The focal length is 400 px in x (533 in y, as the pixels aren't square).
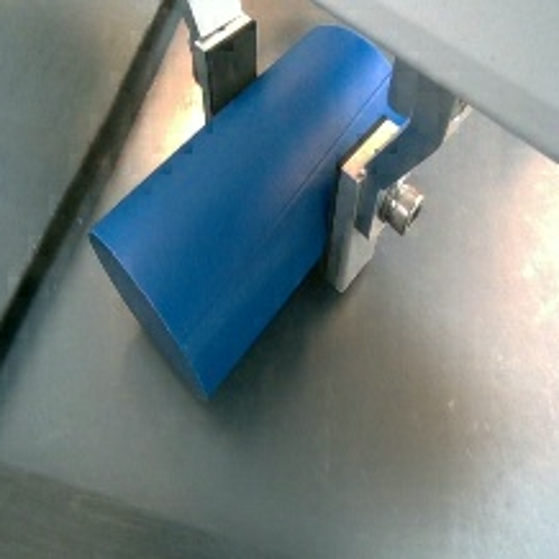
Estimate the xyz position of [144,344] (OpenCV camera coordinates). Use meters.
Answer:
(-0.045, 0.016, 0.133)

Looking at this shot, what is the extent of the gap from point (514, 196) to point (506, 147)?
2.2cm

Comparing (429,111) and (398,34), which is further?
(429,111)

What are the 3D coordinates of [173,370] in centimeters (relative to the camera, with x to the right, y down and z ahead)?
(-3.4, 2.2, 12.9)

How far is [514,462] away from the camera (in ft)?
0.38

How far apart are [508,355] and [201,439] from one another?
0.327 ft

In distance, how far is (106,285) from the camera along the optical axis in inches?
5.63

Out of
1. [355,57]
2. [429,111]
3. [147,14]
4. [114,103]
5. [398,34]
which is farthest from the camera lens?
[147,14]

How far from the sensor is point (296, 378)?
0.13 m

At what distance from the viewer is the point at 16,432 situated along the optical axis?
0.391 feet

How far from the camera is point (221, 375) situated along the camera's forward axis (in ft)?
0.41

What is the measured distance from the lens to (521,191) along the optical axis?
162 millimetres

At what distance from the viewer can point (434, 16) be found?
6.3 cm

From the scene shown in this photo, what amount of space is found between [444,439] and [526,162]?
103 millimetres

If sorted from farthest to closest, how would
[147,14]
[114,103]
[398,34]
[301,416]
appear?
1. [147,14]
2. [114,103]
3. [301,416]
4. [398,34]

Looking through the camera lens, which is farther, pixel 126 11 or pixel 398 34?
pixel 126 11

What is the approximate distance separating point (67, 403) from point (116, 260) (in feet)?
0.14

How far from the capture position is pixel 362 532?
0.352ft

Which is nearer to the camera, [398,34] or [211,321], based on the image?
[398,34]

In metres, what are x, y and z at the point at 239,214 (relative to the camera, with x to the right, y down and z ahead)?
(-0.012, -0.015, 0.119)

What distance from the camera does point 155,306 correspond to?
10.7cm

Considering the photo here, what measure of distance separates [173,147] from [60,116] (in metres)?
0.04

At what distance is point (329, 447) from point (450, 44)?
0.09m
